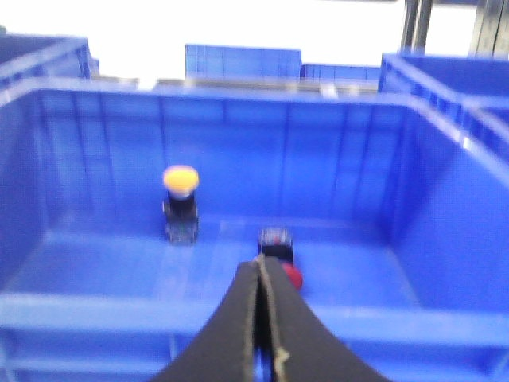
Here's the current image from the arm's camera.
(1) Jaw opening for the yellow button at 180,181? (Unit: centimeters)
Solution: ~4cm
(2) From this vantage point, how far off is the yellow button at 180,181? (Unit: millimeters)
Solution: ~417mm
